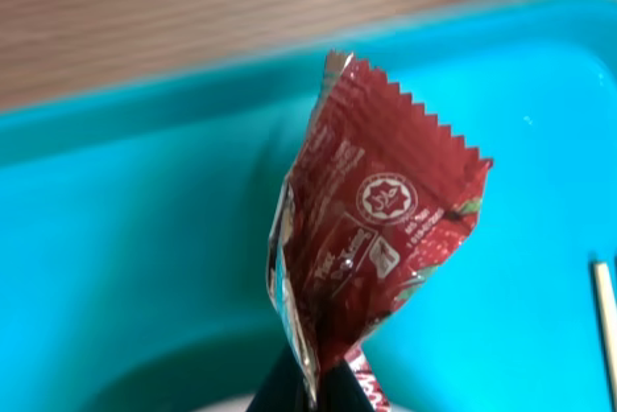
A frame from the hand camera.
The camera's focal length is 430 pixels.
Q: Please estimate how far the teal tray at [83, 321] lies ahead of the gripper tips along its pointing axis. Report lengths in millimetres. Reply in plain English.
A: The forward distance from the fingertips along the tool axis to the teal tray at [83, 321] is 47 millimetres.
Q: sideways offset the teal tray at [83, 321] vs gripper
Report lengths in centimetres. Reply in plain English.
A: The left/right gap between the gripper fingers and the teal tray at [83, 321] measures 8.0 centimetres to the left.
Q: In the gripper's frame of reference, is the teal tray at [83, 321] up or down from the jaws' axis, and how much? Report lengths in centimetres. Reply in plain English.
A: The gripper's vertical error to the teal tray at [83, 321], expressed in its own frame, is 3.0 centimetres down.
